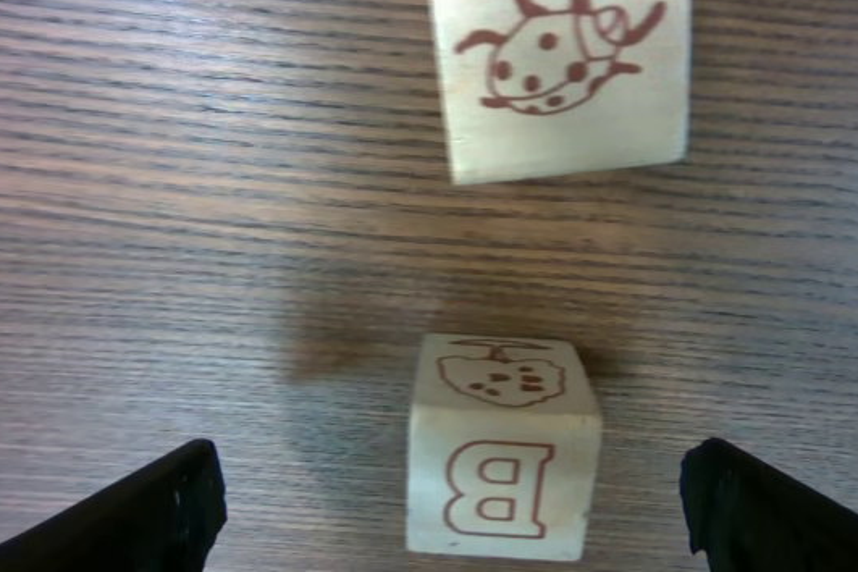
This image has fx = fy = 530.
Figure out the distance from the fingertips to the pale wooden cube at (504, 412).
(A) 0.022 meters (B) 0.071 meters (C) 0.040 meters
(A)

